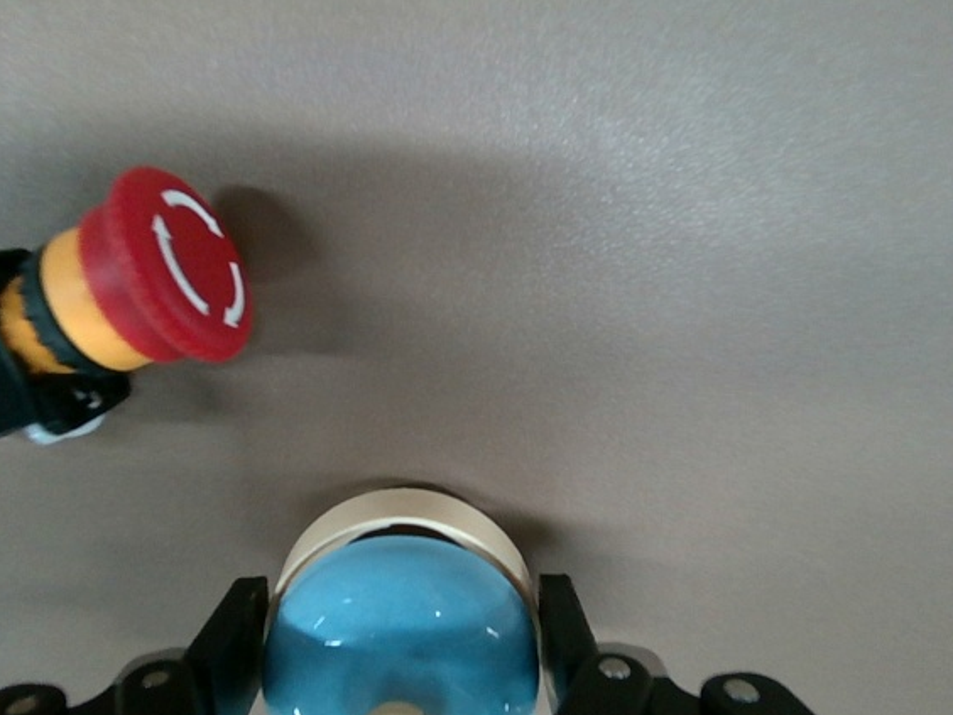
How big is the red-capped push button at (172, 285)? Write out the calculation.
Real span ≈ 3.4 cm
Edge pixels: (111, 192), (220, 359)
Span in the image = √((220 − 111)² + (359 − 192)²) = 199 px
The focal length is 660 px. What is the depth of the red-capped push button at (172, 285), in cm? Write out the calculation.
Depth = focal length × real span / span in the image = 660 × 3.4 / 199 = 11.3 cm
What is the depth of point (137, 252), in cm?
10.7
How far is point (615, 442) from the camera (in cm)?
15.2
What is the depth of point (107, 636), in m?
0.167
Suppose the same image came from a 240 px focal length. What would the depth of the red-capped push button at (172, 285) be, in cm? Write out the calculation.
Depth = focal length × real span / span in the image = 240 × 3.4 / 199 = 4.1 cm
